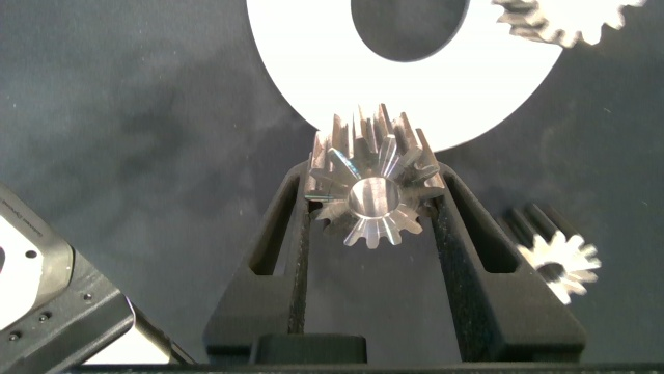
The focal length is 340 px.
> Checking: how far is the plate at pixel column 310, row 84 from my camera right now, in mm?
156 mm
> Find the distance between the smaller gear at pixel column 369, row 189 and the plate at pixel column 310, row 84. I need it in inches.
3.0 in
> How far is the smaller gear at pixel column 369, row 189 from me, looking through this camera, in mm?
102 mm
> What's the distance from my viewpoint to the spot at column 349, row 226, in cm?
10.8 cm
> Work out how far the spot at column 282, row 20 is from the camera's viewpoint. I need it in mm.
145 mm
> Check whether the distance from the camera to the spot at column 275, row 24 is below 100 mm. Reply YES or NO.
NO
